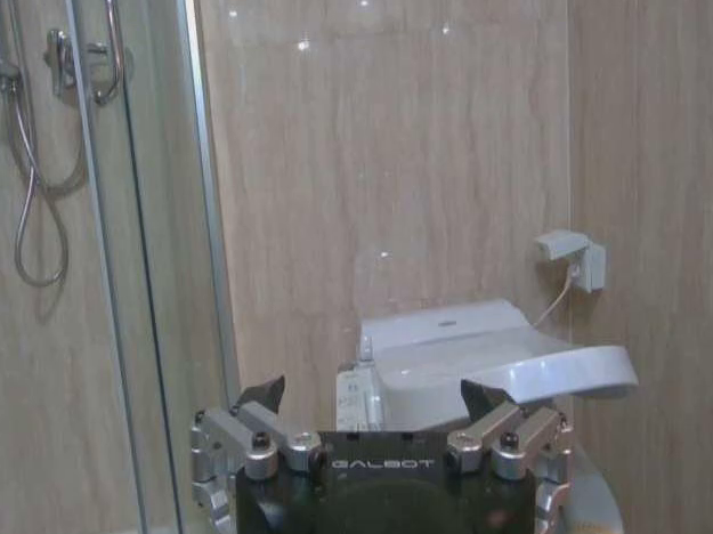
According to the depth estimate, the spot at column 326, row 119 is 106.7 cm from the camera.
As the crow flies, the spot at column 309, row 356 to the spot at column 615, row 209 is 88.8 cm.
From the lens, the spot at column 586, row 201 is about 105.1 cm away.
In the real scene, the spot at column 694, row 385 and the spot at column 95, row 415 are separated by 153.2 cm, point to point.
